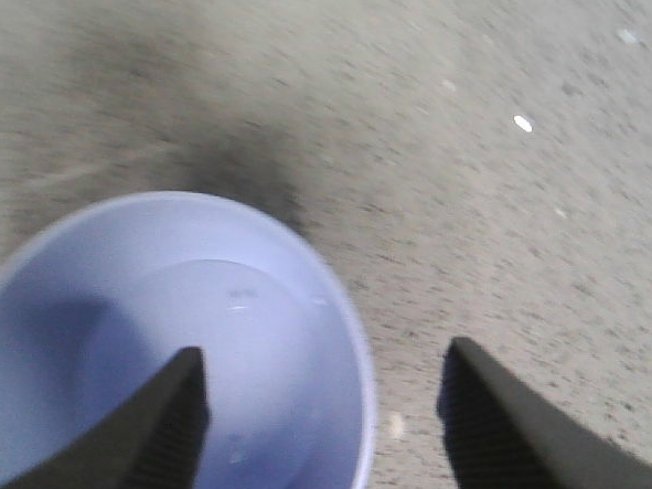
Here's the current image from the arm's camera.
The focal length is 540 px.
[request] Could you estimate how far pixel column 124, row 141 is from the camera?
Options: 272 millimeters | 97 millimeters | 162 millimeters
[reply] 272 millimeters
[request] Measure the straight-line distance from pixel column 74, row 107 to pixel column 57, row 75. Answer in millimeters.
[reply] 21 millimeters
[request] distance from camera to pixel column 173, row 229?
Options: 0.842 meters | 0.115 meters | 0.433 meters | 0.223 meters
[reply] 0.223 meters
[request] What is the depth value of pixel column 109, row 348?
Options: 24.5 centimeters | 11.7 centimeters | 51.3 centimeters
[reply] 24.5 centimeters
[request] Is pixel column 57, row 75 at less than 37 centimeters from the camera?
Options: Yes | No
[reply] Yes
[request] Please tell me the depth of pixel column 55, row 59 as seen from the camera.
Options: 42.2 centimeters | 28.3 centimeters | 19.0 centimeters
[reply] 28.3 centimeters
